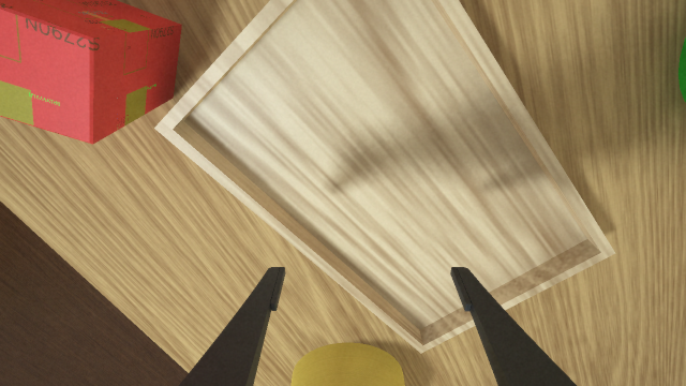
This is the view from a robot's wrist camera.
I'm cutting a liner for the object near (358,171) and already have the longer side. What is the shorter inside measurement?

5 inches.

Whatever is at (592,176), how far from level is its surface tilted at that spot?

0°.

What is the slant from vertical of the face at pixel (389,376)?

0°.

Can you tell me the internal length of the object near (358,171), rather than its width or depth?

8 inches.

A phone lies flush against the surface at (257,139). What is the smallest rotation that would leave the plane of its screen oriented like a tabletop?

0°.

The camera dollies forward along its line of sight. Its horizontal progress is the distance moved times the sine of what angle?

29°.

